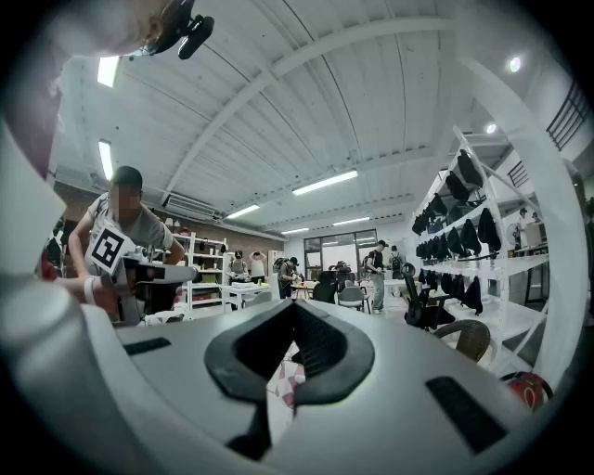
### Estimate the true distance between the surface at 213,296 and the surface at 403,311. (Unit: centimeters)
493.9 centimeters

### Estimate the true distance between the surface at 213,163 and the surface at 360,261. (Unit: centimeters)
525.7 centimeters

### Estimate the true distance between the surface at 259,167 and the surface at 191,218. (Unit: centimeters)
301.5 centimeters

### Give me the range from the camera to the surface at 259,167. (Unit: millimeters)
2363 millimeters

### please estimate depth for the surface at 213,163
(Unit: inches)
84.2 inches

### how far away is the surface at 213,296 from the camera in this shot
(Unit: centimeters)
350.2 centimeters

